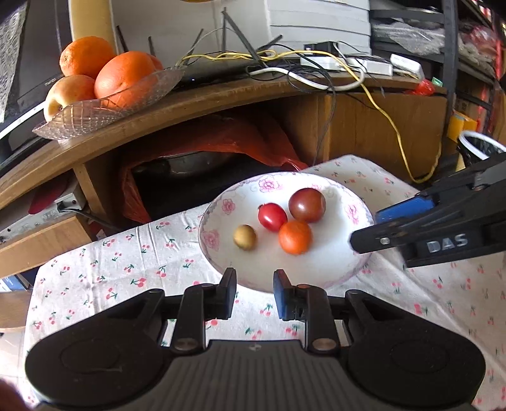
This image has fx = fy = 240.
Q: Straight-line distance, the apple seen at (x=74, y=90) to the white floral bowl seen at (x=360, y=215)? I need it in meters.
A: 0.377 meters.
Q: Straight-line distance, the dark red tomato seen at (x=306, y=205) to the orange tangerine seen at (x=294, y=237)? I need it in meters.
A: 0.045 meters.
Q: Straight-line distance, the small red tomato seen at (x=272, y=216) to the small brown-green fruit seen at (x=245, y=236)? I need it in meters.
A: 0.038 meters.
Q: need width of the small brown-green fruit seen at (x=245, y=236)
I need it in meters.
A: 0.026 meters.
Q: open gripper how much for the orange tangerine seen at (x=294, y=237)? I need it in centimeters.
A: 3.5 centimeters.
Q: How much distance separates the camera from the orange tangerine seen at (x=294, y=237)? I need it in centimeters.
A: 22.9 centimeters.
